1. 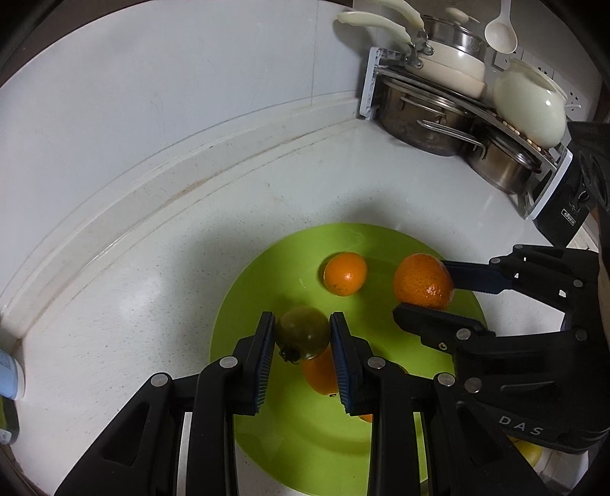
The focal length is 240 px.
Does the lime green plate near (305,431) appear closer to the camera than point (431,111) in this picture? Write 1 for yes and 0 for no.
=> 1
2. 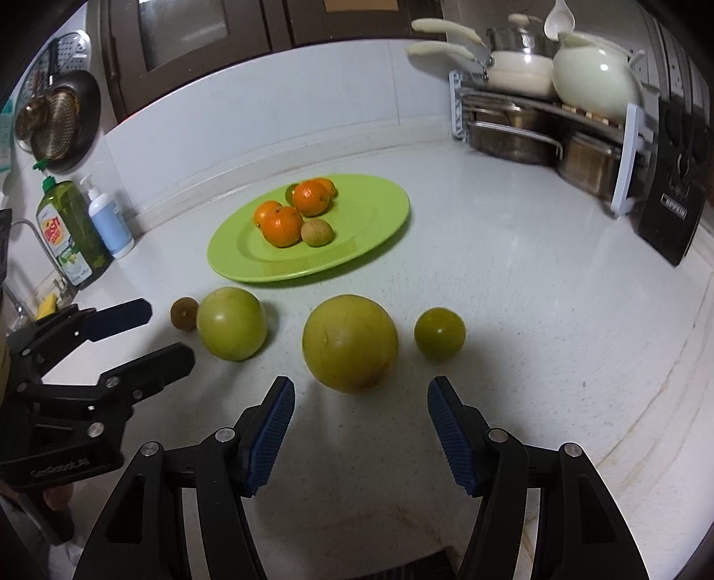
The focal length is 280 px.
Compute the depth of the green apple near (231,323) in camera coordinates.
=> 15.2 centimeters
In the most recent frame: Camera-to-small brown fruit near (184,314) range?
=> 19.1 centimeters
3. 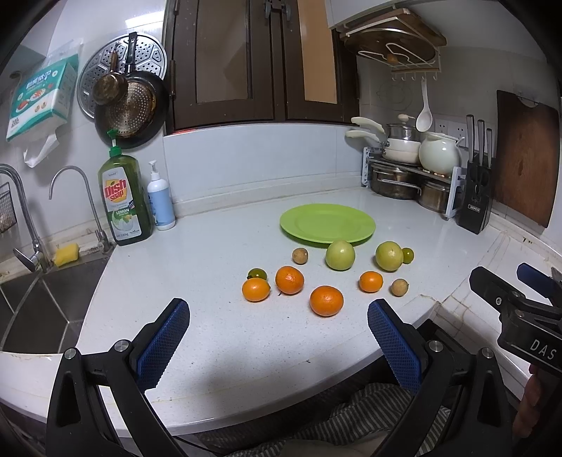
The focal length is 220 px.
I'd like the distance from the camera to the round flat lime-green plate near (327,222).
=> 51.1 centimeters
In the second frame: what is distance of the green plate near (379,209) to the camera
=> 26.9 centimeters
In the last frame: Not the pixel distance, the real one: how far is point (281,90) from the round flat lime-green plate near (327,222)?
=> 50.8 centimeters
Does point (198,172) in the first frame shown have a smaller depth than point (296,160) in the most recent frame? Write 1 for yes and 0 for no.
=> 1
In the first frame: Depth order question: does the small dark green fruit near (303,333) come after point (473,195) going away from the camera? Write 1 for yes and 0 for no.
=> 0
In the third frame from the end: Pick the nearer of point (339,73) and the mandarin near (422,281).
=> The mandarin near (422,281)
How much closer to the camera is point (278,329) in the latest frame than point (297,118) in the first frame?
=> 7.2 centimeters
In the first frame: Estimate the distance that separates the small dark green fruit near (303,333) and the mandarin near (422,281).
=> 7.2 centimeters
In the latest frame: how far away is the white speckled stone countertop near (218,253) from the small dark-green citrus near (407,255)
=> 36.0 centimeters
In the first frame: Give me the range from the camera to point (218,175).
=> 28.1 centimeters
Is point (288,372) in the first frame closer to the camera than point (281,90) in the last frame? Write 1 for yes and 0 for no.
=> 1
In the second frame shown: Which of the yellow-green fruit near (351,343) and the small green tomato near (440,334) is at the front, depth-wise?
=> The yellow-green fruit
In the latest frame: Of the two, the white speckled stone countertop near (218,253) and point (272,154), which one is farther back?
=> Point (272,154)
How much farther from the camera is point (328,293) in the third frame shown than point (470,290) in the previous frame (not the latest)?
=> 6.2 centimeters
